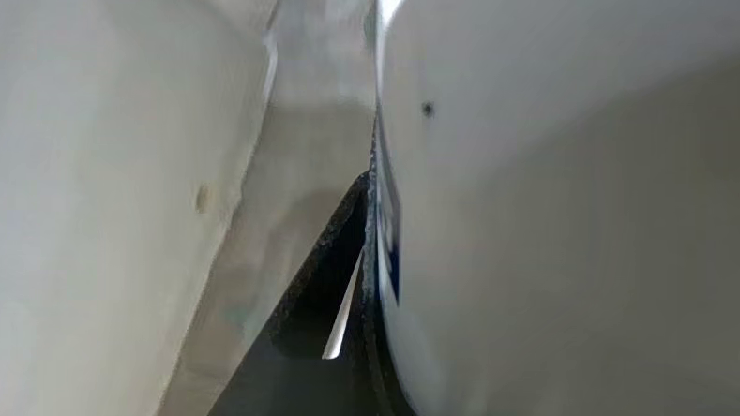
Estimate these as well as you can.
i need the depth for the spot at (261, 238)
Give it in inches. 16.1 in from the camera.
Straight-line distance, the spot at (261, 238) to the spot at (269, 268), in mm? They're about 21 mm apart.
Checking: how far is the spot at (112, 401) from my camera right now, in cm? Roughly 33.9 cm from the viewpoint.
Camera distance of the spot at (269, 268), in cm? Depth: 40.3 cm.
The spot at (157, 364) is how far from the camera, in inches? About 14.4 in from the camera.
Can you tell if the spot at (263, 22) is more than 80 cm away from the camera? no
